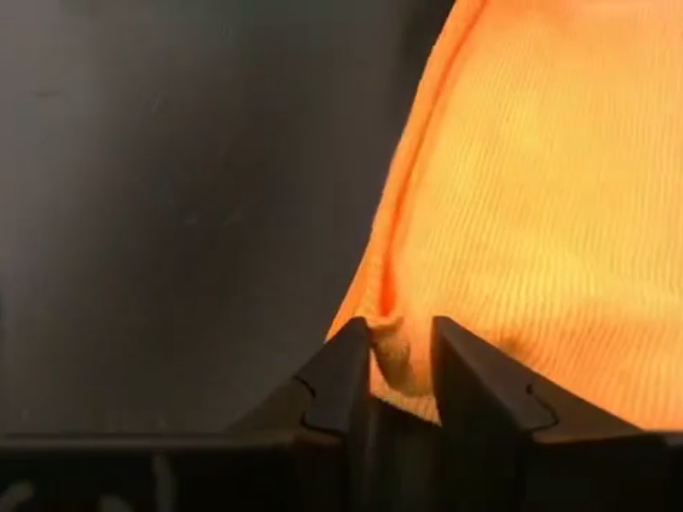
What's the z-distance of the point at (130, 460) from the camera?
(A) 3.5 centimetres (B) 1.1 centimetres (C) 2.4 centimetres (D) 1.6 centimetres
(A)

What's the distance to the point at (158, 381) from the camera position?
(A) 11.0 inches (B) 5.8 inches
(B)

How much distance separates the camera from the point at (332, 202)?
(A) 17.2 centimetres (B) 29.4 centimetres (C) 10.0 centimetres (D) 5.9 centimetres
(A)

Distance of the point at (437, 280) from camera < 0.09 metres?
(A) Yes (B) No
(B)

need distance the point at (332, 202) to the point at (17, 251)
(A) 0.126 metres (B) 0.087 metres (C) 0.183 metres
(A)

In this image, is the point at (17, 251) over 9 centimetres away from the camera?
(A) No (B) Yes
(B)

